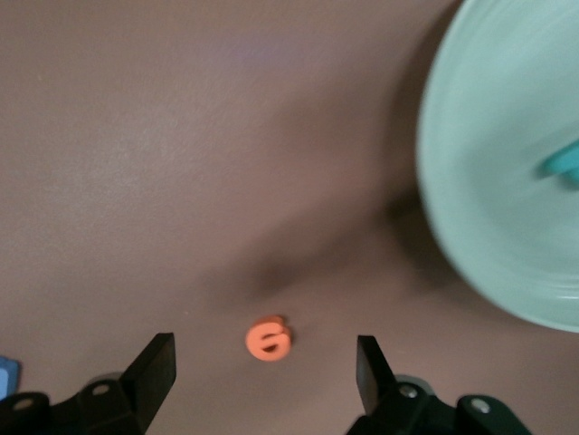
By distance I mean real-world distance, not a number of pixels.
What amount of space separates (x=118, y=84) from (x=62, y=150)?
0.049 metres

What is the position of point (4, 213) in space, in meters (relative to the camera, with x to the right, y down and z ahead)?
(-0.165, -0.003, 0.199)

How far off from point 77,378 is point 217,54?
0.724 ft

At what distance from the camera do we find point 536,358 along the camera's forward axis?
211mm

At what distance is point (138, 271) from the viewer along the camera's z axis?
0.206 meters

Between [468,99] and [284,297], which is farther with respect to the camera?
[284,297]

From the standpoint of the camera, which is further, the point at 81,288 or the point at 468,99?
the point at 81,288

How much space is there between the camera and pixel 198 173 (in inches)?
7.43

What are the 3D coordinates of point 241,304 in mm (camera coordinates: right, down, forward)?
(-30, 51, 209)

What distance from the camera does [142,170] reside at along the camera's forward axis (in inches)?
7.47

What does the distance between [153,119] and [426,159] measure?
13.8 cm

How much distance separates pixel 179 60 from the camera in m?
0.174

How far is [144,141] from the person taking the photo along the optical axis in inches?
7.30

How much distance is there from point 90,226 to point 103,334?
0.234ft

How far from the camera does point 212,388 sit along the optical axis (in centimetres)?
22.6

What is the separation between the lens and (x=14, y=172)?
19.3 centimetres

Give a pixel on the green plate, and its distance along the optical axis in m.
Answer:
(498, 181), 0.178 m
